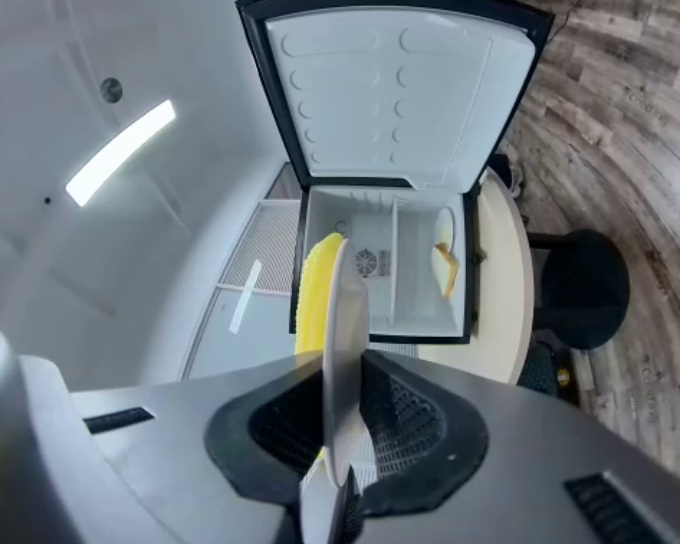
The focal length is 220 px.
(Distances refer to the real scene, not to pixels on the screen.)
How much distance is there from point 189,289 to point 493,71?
7.605 feet

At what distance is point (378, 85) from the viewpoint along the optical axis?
26.4 centimetres

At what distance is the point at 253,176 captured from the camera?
255.8 centimetres

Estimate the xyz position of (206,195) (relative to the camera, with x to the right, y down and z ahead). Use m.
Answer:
(-1.713, -0.938, 2.417)

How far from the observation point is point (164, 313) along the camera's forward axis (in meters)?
1.69

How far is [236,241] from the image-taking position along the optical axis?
200.5 centimetres

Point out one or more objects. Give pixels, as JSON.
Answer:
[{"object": "plate", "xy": [344, 301]}]

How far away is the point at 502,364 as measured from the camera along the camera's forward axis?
1.174 ft

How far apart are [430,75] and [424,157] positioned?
17.1 centimetres

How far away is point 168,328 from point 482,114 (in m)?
2.32

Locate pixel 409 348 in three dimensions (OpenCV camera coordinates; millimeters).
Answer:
(453, 519, 1379)

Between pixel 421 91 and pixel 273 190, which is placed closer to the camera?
pixel 421 91

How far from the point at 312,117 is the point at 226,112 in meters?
2.82

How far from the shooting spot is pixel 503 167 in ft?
3.73

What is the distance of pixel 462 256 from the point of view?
0.48 meters

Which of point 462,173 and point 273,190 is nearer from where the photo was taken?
point 462,173

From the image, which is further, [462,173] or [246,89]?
[246,89]

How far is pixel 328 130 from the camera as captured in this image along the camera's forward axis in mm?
361
